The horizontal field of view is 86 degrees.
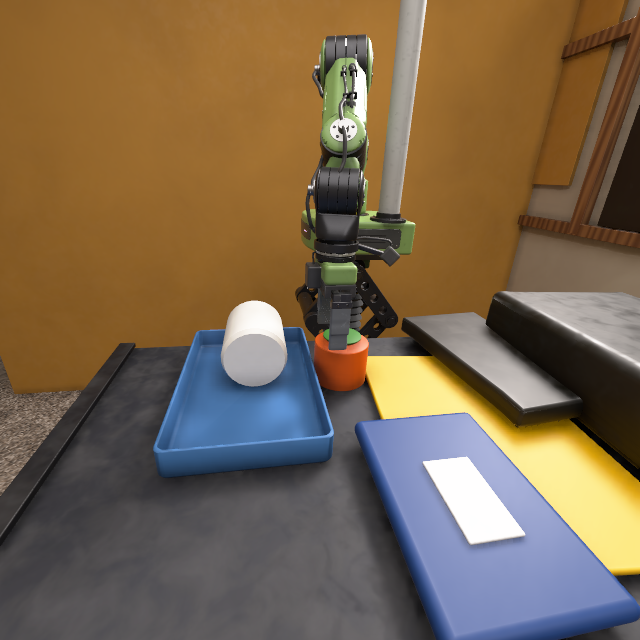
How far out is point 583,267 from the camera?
1.528 meters

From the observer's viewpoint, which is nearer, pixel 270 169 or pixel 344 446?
pixel 344 446

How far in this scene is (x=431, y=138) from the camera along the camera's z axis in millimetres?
1601

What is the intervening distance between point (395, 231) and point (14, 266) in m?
1.678

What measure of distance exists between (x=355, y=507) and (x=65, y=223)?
1.698 m

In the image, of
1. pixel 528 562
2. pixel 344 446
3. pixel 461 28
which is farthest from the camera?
pixel 461 28

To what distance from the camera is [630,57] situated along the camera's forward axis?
1277 millimetres

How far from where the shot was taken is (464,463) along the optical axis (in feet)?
1.327

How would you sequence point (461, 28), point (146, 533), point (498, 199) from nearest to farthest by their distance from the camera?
point (146, 533)
point (461, 28)
point (498, 199)

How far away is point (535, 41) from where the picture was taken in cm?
151.7

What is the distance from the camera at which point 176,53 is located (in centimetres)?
131.3

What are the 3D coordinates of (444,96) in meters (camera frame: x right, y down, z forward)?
(0.565, -1.014, 1.540)

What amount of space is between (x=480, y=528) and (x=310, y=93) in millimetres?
1624

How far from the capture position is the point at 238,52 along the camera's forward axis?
134.6cm

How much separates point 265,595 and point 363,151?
541 millimetres

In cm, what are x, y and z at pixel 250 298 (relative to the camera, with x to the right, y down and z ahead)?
(-35.9, -11.1, 175.2)

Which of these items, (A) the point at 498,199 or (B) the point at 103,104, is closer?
(B) the point at 103,104

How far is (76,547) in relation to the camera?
1.103ft

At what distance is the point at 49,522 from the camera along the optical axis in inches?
14.11

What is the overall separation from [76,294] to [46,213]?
366 mm

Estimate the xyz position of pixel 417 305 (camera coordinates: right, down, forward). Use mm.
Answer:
(558, -83, 1944)

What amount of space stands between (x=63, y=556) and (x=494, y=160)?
2042 mm

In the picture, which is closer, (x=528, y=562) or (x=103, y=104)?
(x=528, y=562)
